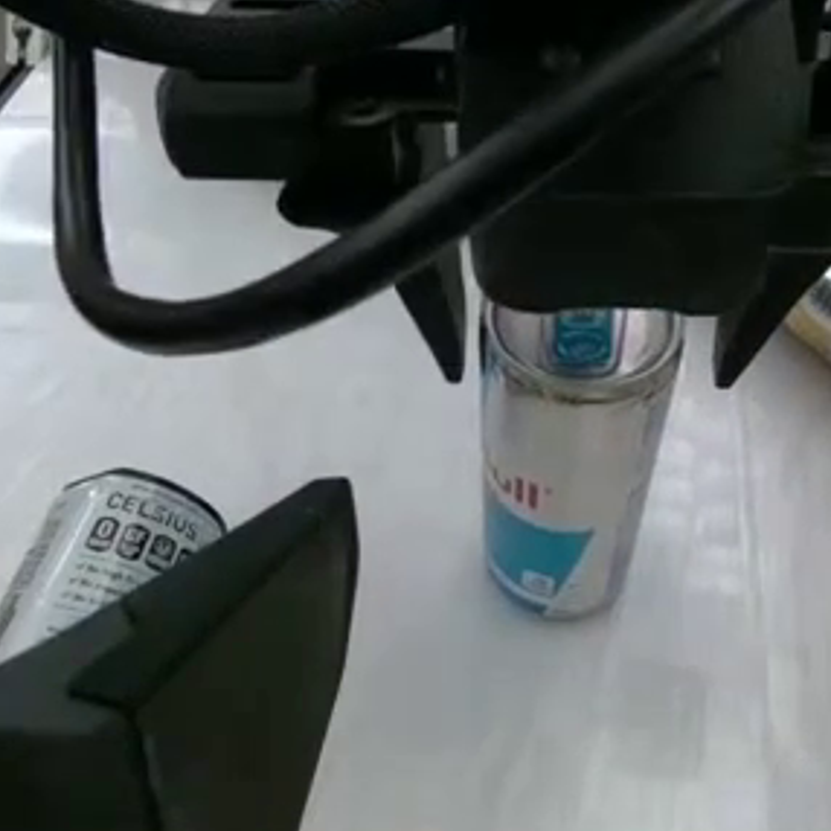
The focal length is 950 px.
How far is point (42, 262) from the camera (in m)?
0.425
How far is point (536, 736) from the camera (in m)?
0.299
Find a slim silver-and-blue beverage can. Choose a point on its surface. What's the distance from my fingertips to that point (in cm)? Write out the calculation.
Where the fingertips would meet: at (621, 528), depth ≈ 10.9 cm
Slim silver-and-blue beverage can: at (579, 480), depth ≈ 25.9 cm
Forward = object depth - fingertip depth = 25.9 - 10.9 = 15.0 cm
Right of the fingertips ≈ 0.3 cm
Down from the fingertips ≈ 1.2 cm
Total distance = √(forward² + right² + down²) = √(15.0² + 0.3² + 1.2²) = 15.1 cm
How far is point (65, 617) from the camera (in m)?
0.260
